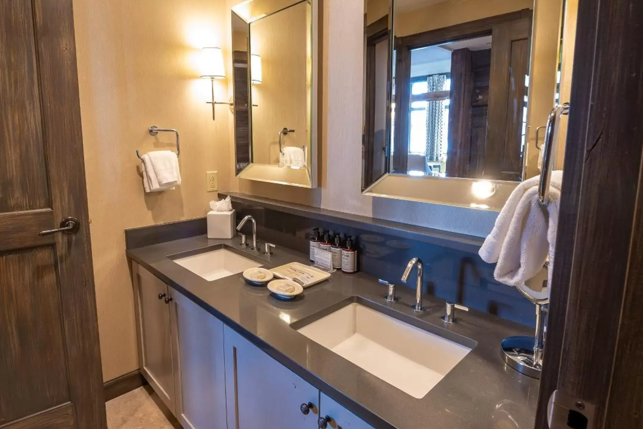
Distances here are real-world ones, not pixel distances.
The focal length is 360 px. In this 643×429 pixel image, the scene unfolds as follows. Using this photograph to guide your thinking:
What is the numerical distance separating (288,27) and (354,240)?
3.34ft

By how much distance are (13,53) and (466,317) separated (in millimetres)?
1827

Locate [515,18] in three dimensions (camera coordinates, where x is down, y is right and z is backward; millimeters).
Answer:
(-559, 544, -1031)

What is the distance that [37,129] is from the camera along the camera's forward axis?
1.30 meters

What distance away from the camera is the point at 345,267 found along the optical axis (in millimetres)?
1523

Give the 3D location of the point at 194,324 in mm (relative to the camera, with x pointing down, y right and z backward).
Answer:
(418, -495, -1391)

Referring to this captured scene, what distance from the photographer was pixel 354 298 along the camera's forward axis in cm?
133

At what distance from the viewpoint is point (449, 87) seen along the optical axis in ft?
3.85

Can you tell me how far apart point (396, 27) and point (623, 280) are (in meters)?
1.18

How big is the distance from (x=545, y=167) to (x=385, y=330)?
741mm

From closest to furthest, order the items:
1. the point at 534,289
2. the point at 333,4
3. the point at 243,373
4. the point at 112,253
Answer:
the point at 534,289 → the point at 243,373 → the point at 333,4 → the point at 112,253

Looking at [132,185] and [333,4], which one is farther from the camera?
[132,185]

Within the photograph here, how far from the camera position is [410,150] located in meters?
1.31

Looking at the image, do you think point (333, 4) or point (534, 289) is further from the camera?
point (333, 4)

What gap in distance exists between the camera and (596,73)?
34cm

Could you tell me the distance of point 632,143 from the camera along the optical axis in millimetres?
325

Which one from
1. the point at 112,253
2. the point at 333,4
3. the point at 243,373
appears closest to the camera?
the point at 243,373

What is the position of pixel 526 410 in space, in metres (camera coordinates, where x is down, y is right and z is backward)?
(0.41, 0.43, -0.84)

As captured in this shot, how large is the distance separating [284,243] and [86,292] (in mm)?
906

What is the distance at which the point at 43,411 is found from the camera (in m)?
1.50

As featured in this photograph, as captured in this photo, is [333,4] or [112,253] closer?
[333,4]

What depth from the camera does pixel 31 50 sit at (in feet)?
4.07

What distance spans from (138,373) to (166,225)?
843mm
